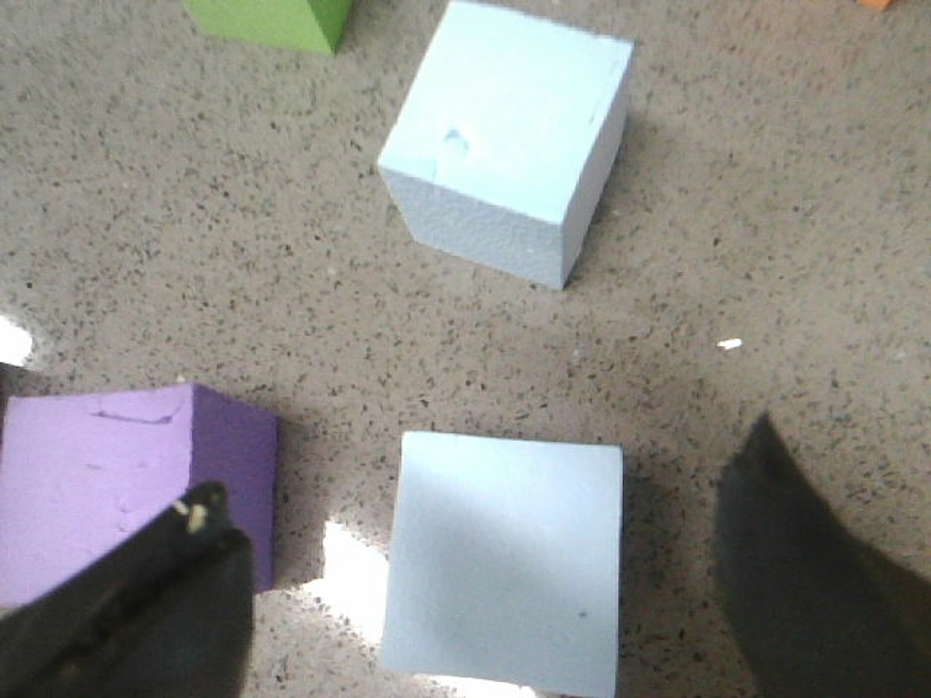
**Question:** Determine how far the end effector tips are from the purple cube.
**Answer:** approx. 5.3 inches

